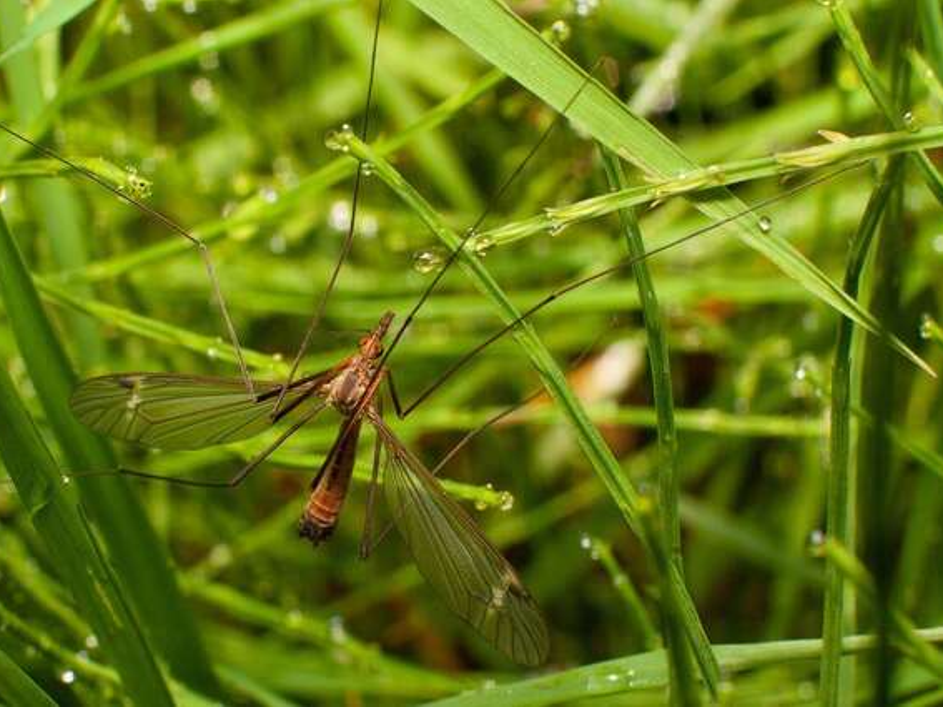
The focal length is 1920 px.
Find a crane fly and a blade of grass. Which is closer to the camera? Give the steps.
Crane fly: at (394, 468), depth ≈ 15.3 cm
Blade of grass: at (549, 380), depth ≈ 13.2 cm
Comparison: 13.2 < 15.3
Answer: blade of grass
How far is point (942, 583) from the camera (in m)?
0.19
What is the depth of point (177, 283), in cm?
20.8
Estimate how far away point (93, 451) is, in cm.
14.8
